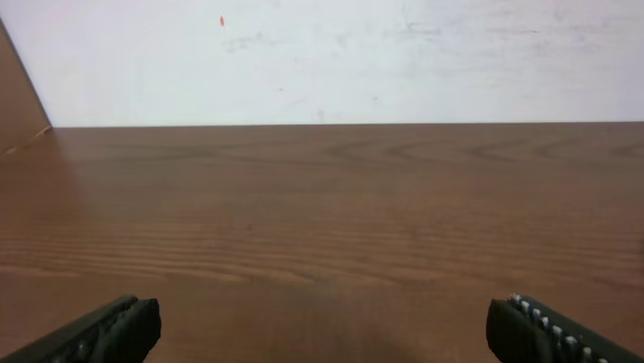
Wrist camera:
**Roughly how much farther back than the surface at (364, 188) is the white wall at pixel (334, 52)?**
112 mm

